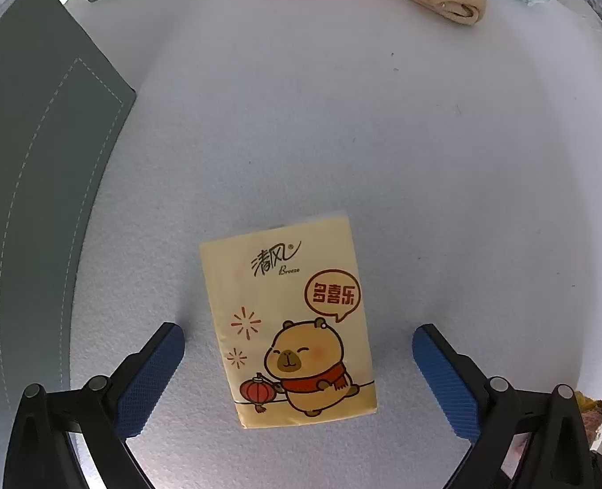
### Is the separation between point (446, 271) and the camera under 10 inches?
Yes

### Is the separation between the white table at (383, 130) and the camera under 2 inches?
No

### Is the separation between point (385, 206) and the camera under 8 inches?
Yes

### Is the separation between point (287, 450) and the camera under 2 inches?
No

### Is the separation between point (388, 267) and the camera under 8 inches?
Yes

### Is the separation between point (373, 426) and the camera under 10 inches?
Yes

